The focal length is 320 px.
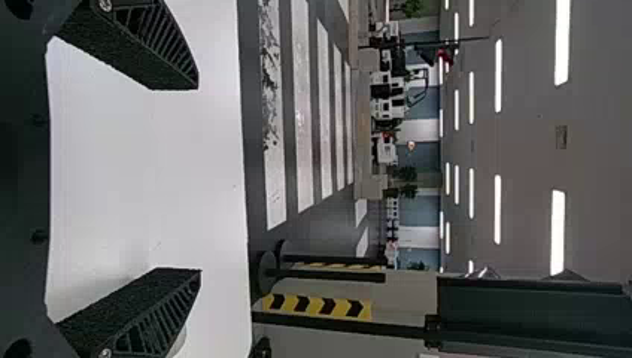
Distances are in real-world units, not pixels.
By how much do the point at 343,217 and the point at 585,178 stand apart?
329.5 cm

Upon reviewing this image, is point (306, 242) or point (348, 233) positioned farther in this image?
point (348, 233)

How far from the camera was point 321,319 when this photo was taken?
1464 mm

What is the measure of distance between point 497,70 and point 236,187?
21.396 feet

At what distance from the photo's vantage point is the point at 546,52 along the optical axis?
3869 mm

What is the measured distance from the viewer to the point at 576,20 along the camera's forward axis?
3.191 meters

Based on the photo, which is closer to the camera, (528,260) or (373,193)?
(528,260)

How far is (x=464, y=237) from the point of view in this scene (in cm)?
903.8

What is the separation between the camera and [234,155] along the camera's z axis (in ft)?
1.829

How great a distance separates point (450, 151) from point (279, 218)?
10137mm

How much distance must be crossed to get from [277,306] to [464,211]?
8.000 metres

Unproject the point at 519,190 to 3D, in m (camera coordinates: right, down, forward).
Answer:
(2.961, 0.188, 4.804)

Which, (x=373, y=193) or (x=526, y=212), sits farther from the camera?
(x=373, y=193)

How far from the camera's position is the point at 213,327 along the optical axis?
0.491 meters

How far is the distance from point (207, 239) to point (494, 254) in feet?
22.119

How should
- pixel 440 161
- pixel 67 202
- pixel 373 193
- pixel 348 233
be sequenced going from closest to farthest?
1. pixel 67 202
2. pixel 348 233
3. pixel 373 193
4. pixel 440 161

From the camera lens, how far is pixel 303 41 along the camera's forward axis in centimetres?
339.7

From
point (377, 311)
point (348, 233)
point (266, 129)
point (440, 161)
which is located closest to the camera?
point (377, 311)

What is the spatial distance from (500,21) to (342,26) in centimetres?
281.7

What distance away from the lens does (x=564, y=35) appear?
132.82 inches

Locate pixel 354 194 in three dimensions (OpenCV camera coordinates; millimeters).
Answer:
(662, 344, 6542)

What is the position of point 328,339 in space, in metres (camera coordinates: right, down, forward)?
(0.053, 1.136, 2.263)

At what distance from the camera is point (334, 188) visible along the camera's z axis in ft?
15.720
